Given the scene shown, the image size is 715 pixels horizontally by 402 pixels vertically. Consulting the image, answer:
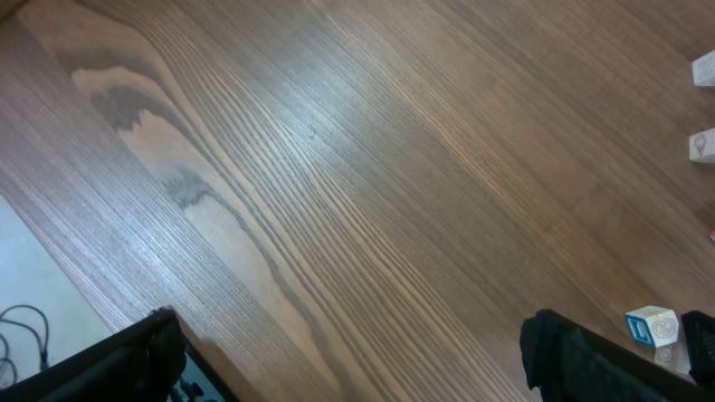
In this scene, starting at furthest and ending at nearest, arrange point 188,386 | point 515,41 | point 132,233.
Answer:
1. point 515,41
2. point 132,233
3. point 188,386

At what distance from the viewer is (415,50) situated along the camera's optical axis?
0.431 metres

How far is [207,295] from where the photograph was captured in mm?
394

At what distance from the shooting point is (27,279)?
399mm

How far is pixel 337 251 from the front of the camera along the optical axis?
40.0 centimetres

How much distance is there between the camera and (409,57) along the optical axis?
1.409 ft

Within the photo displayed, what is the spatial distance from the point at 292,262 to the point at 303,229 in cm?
3.9

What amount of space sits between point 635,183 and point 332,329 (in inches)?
14.84

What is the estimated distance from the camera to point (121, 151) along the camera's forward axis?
41.8 cm

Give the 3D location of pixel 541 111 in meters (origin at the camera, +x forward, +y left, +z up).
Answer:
(0.419, -0.212, 0.106)

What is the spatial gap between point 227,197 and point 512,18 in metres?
0.399

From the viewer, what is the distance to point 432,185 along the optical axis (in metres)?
0.409

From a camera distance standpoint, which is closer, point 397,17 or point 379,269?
point 379,269

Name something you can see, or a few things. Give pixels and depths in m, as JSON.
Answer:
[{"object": "blue-marked cube", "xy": [652, 327], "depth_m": 0.357}]

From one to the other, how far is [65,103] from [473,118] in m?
0.482

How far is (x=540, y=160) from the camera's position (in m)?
0.412

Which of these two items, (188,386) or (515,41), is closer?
(188,386)

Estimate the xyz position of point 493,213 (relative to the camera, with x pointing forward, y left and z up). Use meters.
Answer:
(0.404, -0.150, -0.013)
